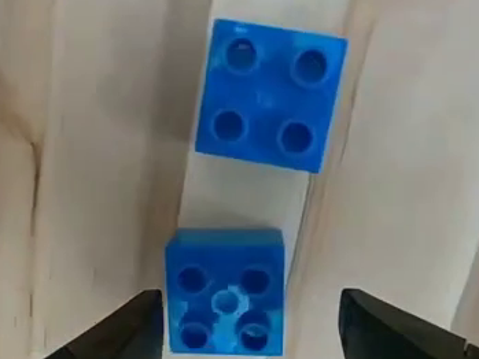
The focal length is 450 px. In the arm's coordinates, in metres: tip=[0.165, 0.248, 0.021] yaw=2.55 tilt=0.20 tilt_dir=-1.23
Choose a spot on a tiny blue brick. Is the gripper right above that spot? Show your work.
Tiny blue brick: pixel (227, 292)
Going straight down, the gripper lands at: (260, 296)
Error right in the picture ≈ -0.009 m
Error up in the picture ≈ 0.000 m
Picture right, in the arm's axes = (cos(yaw), sin(yaw)) = (cos(2.55), sin(2.55)) = (-0.830, 0.558)
Picture up, in the arm's axes = (-sin(yaw), cos(yaw)) = (-0.558, -0.830)
Move = error right × picture right + error up × picture up = -0.009 × (-0.830, 0.558) + 0.000 × (-0.558, -0.830) = (0.007, -0.005) m
Target = tip + move = (0.165, 0.248) + (0.007, -0.005) = (0.172, 0.243) m
Distance to move = √(0.007² + (-0.005)²) = 0.009 m
Lined up (within 0.02 m)? 0.009 < 0.02, so yes
